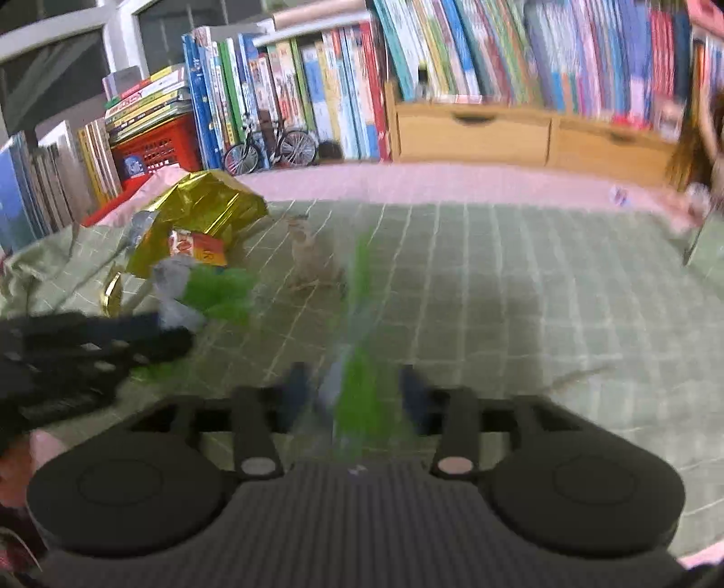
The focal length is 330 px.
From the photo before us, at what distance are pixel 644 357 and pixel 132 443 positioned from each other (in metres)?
0.270

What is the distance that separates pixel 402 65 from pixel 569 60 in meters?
0.260

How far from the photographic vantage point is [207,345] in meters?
0.235

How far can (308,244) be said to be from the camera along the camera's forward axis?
0.849ft

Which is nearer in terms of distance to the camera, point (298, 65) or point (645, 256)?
point (645, 256)

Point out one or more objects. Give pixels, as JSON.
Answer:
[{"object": "long green wrapper", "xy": [360, 344]}]

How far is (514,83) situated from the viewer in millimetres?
421

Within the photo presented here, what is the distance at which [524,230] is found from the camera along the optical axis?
29.6cm

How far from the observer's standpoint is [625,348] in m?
0.176

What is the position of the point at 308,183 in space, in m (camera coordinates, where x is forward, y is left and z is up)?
(0.465, 0.070, 0.150)

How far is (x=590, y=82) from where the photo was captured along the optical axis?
1.118 ft

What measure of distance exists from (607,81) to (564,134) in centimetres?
13.3

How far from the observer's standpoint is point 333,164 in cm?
53.8

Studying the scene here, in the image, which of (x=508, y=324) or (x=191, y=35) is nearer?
(x=508, y=324)

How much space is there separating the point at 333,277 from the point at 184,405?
0.204 metres

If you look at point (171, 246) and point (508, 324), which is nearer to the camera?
point (508, 324)

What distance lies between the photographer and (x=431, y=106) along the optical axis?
1.443ft

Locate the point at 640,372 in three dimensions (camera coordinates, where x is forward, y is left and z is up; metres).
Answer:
(0.158, -0.186, -0.056)
